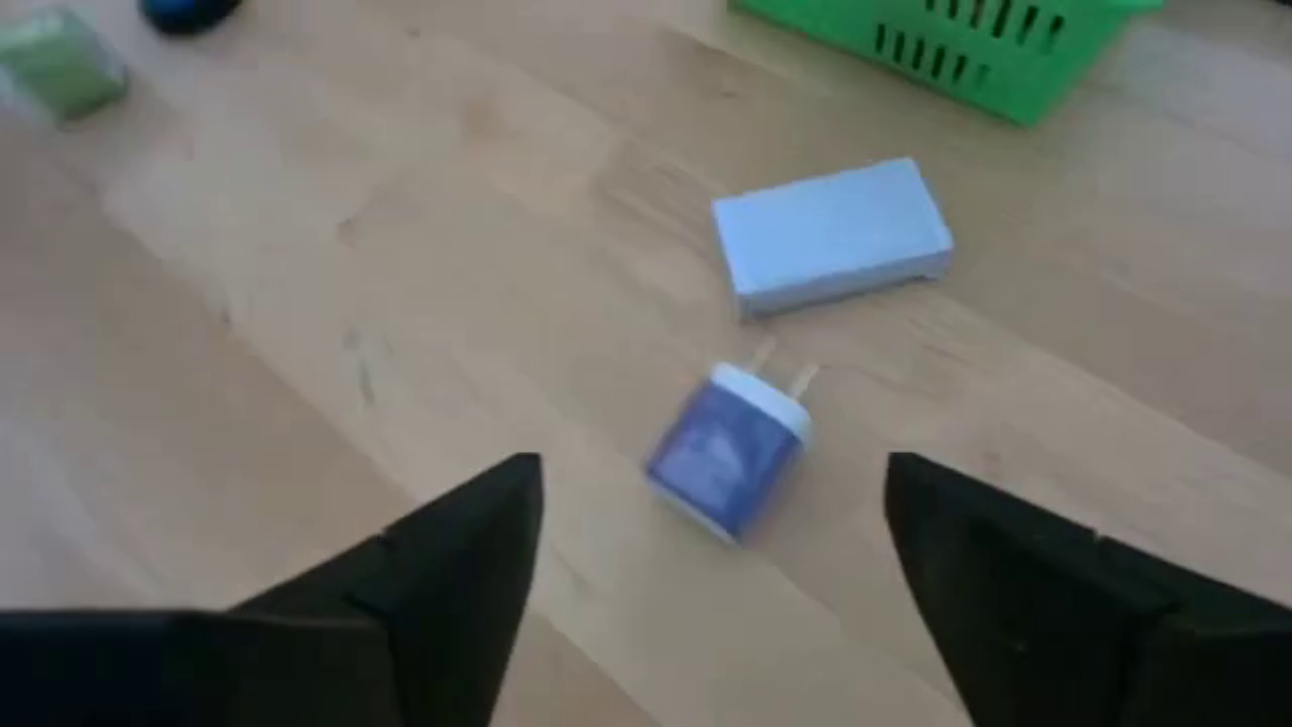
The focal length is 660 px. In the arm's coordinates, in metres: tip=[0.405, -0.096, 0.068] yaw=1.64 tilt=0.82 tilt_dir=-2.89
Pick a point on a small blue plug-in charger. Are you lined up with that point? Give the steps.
Small blue plug-in charger: at (733, 443)
Where the gripper would land if lowered vertically: (735, 533)
Gap right in the picture ≈ 0.001 m
Gap up in the picture ≈ 0.019 m
Picture right, in the arm's axes = (cos(yaw), sin(yaw)) = (cos(1.64), sin(1.64)) = (-0.069, 0.998)
Picture up, in the arm's axes = (-sin(yaw), cos(yaw)) = (-0.998, -0.069)
Move = gap right · picture right + gap up · picture up = 0.001 · (-0.069, 0.998) + 0.019 · (-0.998, -0.069) = (-0.019, 0.000) m
Goal = tip + move = (0.405, -0.096) + (-0.019, 0.000) = (0.386, -0.096) m
Distance to move = √((-0.019)² + 0.000²) = 0.019 m
Lined up (within 0.02 m)? 0.019 < 0.02, so yes
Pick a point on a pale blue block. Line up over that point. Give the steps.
Pale blue block: at (832, 235)
Where the gripper would land if lowered vertically: (735, 533)
Gap right in the picture ≈ 0.032 m
Gap up in the picture ≈ 0.082 m
Picture right, in the arm's axes = (cos(yaw), sin(yaw)) = (cos(1.64), sin(1.64)) = (-0.069, 0.998)
Picture up, in the arm's axes = (-sin(yaw), cos(yaw)) = (-0.998, -0.069)
Move = gap right · picture right + gap up · picture up = 0.032 · (-0.069, 0.998) + 0.082 · (-0.998, -0.069) = (-0.084, 0.026) m
Goal = tip + move = (0.405, -0.096) + (-0.084, 0.026) = (0.321, -0.070) m
Distance to move = √((-0.084)² + 0.026²) = 0.088 m
Lined up to begin with (within 0.02 m)? 0.088 ≥ 0.02, so no
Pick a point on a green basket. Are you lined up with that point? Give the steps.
Green basket: at (998, 51)
Where the gripper would land if lowered vertically: (735, 533)
Gap right in the picture ≈ 0.085 m
Gap up in the picture ≈ 0.134 m
Picture right, in the arm's axes = (cos(yaw), sin(yaw)) = (cos(1.64), sin(1.64)) = (-0.069, 0.998)
Picture up, in the arm's axes = (-sin(yaw), cos(yaw)) = (-0.998, -0.069)
Move = gap right · picture right + gap up · picture up = 0.085 · (-0.069, 0.998) + 0.134 · (-0.998, -0.069) = (-0.140, 0.076) m
Goal = tip + move = (0.405, -0.096) + (-0.140, 0.076) = (0.265, -0.020) m
Distance to move = √((-0.140)² + 0.076²) = 0.159 m
Lined up (within 0.02 m)? 0.159 ≥ 0.02, so no
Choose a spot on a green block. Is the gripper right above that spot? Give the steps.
Green block: at (61, 71)
Where the gripper would land if lowered vertically: (735, 533)
Gap right in the picture ≈ -0.258 m
Gap up in the picture ≈ 0.188 m
Picture right, in the arm's axes = (cos(yaw), sin(yaw)) = (cos(1.64), sin(1.64)) = (-0.069, 0.998)
Picture up, in the arm's axes = (-sin(yaw), cos(yaw)) = (-0.998, -0.069)
Move = gap right · picture right + gap up · picture up = -0.258 · (-0.069, 0.998) + 0.188 · (-0.998, -0.069) = (-0.170, -0.270) m
Goal = tip + move = (0.405, -0.096) + (-0.170, -0.270) = (0.235, -0.366) m
Distance to move = √((-0.170)² + (-0.270)²) = 0.319 m
Lined up (within 0.02 m)? 0.319 ≥ 0.02, so no
